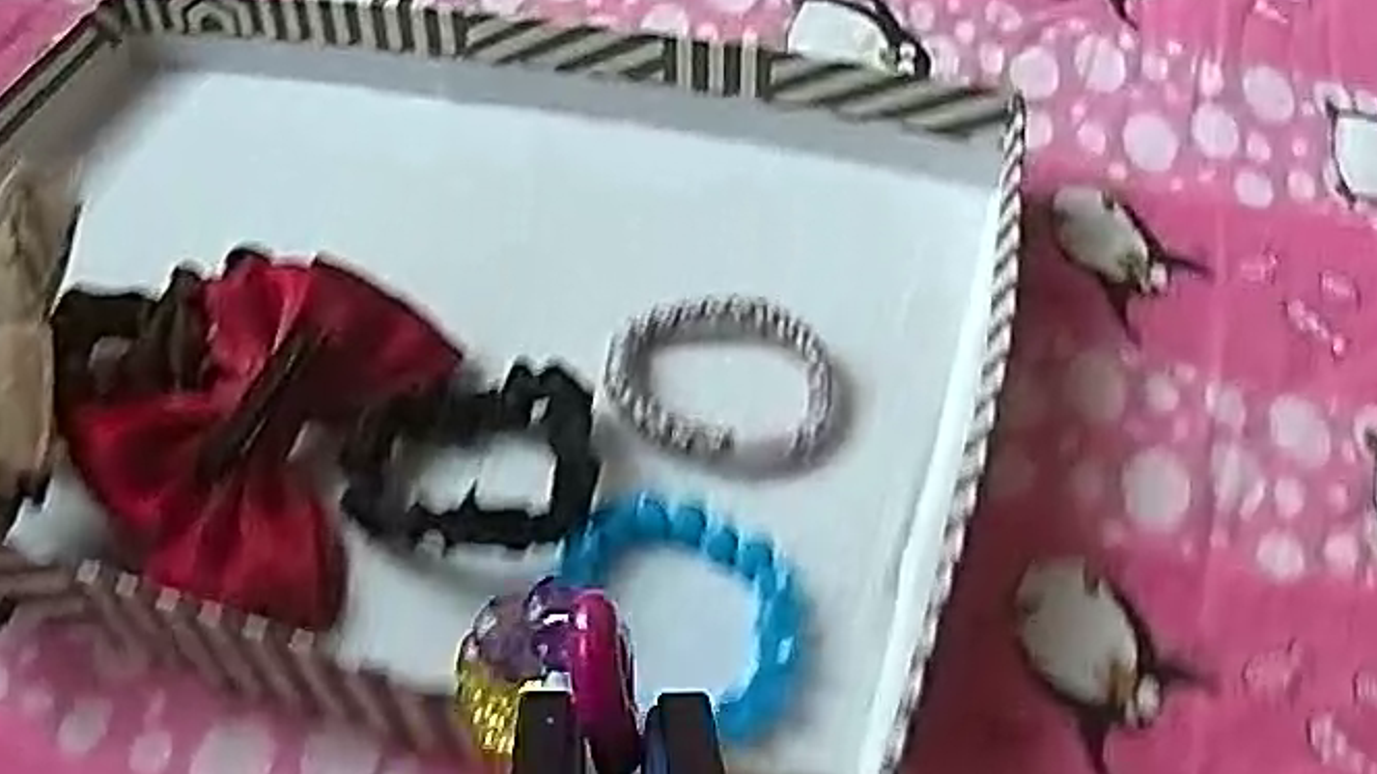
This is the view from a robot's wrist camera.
Q1. Was the camera aimed too far right to have the red bow at pixel (195, 476) centred?
A: yes B: no
A1. A

Q2. With the camera looking straight north, which compass direction, east or west, leads from the black scrunchie at pixel (542, 401) toward the red bow at pixel (195, 476)?
A: east B: west
A2. B

